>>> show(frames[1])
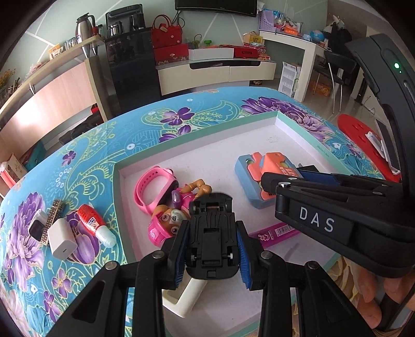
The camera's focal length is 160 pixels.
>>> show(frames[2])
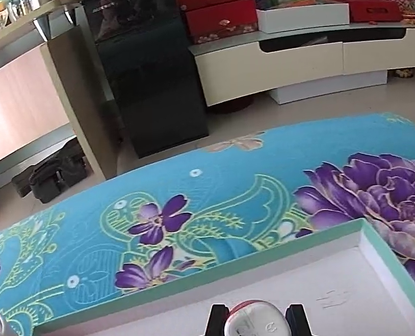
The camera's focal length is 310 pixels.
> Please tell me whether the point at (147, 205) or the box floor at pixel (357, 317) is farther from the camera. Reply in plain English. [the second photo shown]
The point at (147, 205) is deeper.
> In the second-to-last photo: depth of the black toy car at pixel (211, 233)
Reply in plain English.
Depth: 10.5 cm.
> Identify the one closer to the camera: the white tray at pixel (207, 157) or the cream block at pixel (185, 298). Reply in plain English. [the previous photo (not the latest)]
It's the cream block.
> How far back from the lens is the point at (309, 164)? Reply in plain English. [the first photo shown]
It's about 21.7 cm away.
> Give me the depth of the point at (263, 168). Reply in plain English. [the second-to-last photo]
Roughly 16.4 cm.
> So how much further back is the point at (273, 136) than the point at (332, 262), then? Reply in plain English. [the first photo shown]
Depth difference is 13.0 cm.
